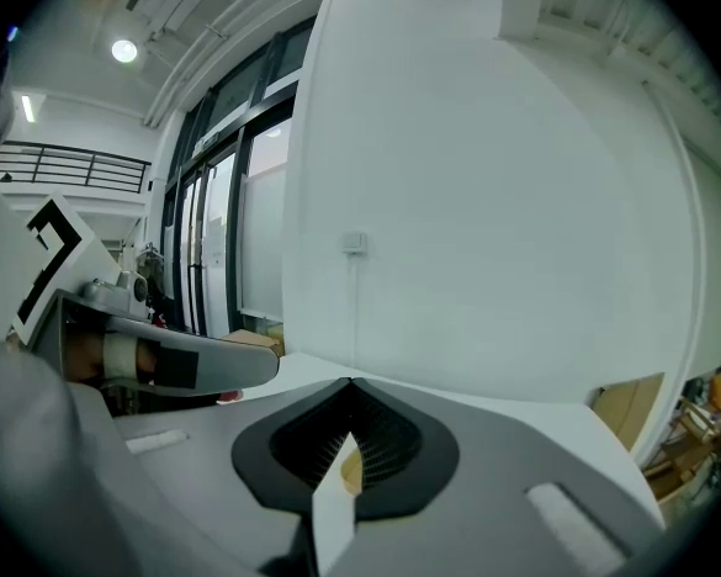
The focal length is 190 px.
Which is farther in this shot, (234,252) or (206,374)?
(234,252)

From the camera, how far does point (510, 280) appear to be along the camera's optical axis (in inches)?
20.58

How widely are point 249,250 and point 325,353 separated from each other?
3.870ft

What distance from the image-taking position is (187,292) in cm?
195.8

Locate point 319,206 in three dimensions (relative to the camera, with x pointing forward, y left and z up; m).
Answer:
(0.757, 0.174, 0.354)

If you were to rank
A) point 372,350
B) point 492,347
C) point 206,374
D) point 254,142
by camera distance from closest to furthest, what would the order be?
point 206,374 < point 492,347 < point 372,350 < point 254,142

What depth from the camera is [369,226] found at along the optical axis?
0.688 meters

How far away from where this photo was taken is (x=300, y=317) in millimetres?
819

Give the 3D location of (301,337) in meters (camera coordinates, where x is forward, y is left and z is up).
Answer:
(0.830, 0.275, -0.227)

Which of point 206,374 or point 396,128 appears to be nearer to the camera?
point 206,374

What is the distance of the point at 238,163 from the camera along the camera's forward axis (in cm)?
133.8

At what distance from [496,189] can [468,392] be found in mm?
722

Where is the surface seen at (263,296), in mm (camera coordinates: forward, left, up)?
(1396, 782, -64)

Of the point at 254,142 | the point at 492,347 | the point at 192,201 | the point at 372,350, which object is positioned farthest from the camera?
the point at 192,201

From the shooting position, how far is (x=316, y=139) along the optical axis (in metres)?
0.739

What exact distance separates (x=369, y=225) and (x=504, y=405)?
0.758 meters

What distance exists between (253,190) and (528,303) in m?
1.950

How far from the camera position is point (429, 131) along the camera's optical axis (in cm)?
56.2

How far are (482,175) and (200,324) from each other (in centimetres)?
279.7

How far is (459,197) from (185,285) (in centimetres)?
310.0

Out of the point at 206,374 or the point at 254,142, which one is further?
the point at 254,142

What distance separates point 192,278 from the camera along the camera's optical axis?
1804 mm

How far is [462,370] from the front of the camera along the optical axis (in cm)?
59.4
